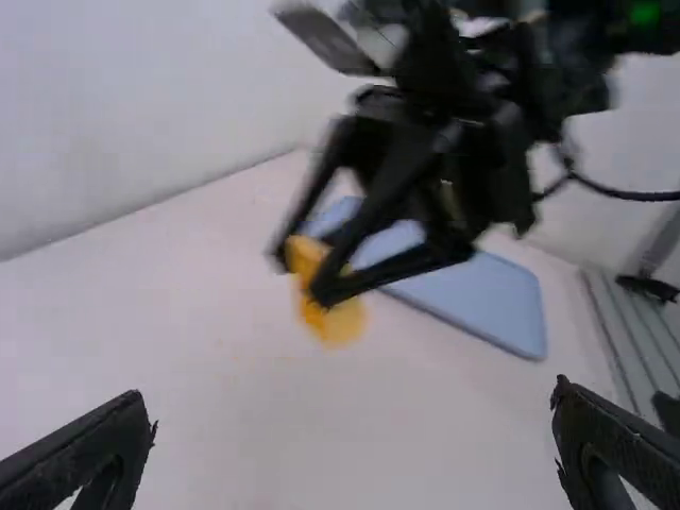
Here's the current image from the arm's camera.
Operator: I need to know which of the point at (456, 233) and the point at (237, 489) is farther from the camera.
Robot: the point at (237, 489)
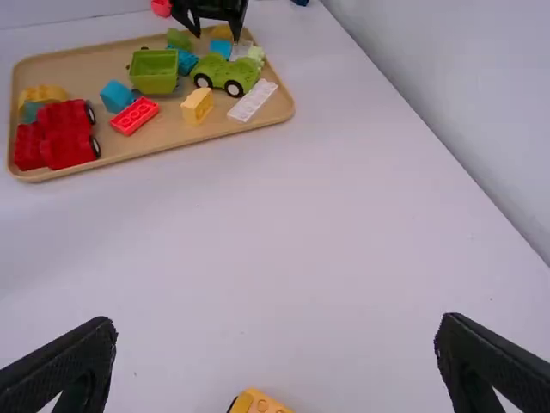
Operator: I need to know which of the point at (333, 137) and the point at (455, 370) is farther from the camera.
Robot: the point at (333, 137)
